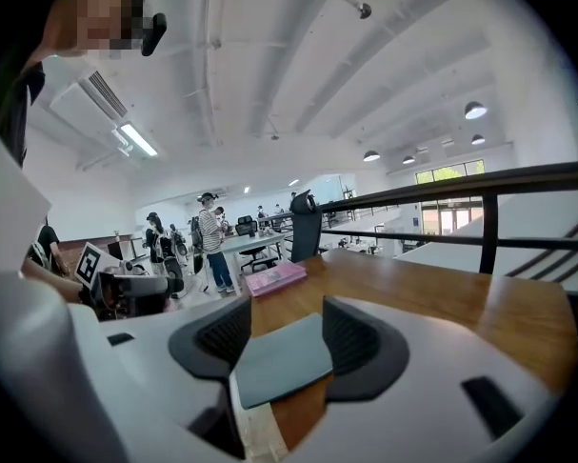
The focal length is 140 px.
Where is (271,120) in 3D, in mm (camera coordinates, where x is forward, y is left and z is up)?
(3264, 456, 3011)

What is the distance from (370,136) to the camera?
4337mm

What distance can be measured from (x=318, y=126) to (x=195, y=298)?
5.446 meters

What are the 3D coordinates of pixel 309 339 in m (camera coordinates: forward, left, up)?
(0.267, -0.046, -0.233)

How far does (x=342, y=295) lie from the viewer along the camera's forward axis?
408mm

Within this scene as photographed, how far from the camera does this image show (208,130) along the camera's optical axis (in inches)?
102.66

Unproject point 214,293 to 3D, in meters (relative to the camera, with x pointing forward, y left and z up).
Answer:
(2.107, 1.219, -1.041)

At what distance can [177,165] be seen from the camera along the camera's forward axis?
10.239 ft

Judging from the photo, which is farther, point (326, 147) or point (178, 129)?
point (326, 147)

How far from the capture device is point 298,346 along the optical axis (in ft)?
0.834

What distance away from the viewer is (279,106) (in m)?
2.789

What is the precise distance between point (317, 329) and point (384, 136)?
6.535 meters

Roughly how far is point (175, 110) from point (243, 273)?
3556 millimetres

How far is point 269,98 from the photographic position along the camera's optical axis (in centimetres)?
237.0

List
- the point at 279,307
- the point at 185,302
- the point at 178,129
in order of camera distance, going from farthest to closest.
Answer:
1. the point at 178,129
2. the point at 185,302
3. the point at 279,307

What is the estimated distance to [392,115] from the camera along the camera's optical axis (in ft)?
9.960

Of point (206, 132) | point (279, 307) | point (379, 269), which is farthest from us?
point (206, 132)

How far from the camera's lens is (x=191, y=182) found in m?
3.372

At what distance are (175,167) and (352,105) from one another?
517.8cm

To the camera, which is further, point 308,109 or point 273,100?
point 308,109

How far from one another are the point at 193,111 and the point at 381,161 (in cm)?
710.0

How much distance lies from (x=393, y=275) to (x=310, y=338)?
0.354 m
